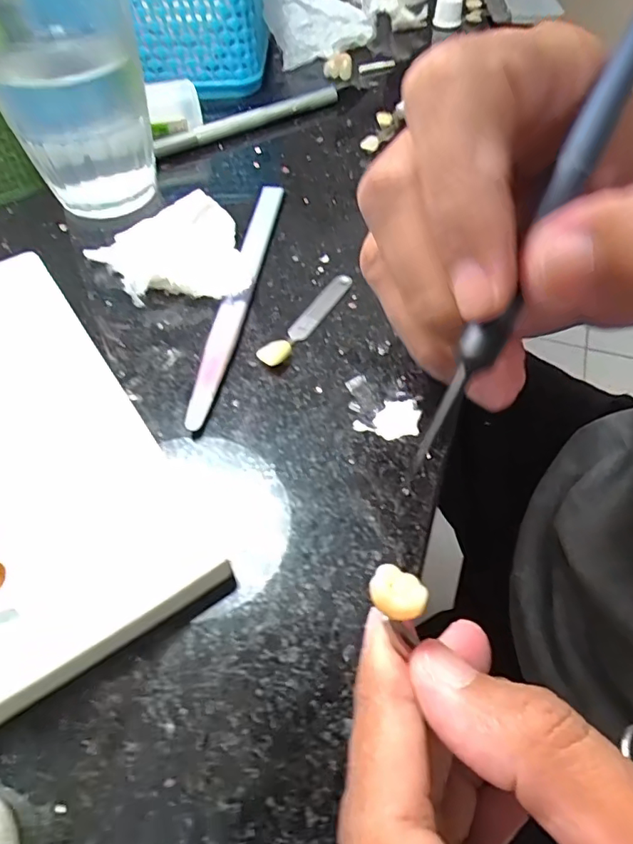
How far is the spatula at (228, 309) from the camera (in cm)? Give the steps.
Endpoints: (274, 187), (191, 434)
Real size: about 10.0 cm
Size in pixels = sqrt((274 - 191)^2 + (434 - 187)^2) = 261 px
Focal length: about 520 px
Distance = focal length * real size / size in pixels = 520 * 10.0 / 261 = 19.9 cm
